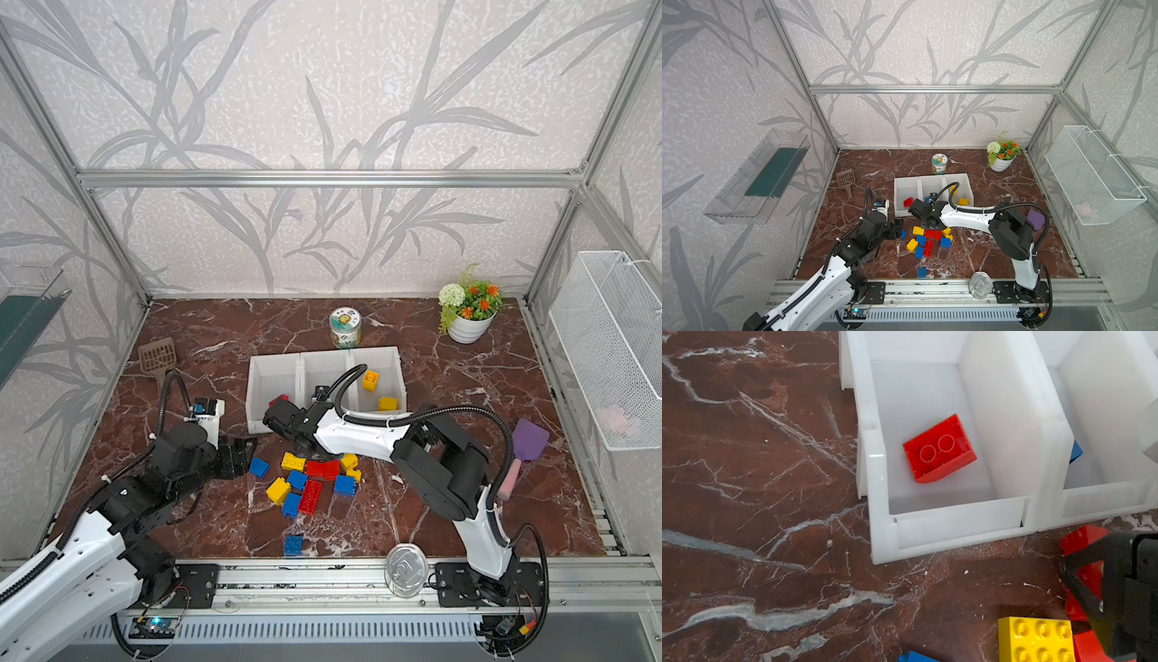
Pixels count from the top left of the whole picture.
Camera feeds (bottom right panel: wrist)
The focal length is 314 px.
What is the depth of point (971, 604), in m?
0.23
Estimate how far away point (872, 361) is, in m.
0.27
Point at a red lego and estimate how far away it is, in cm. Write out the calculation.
Pixel: (939, 449)
Edge pixels: (910, 467), (967, 436)
Apparent size = sqrt((967 - 910)^2 + (467 - 436)^2) = 65 px
Real size: about 4.8 cm
Depth = focal length * real size / apparent size = 314 * 4.8 / 65 = 23.2 cm
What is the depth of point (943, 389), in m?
0.28
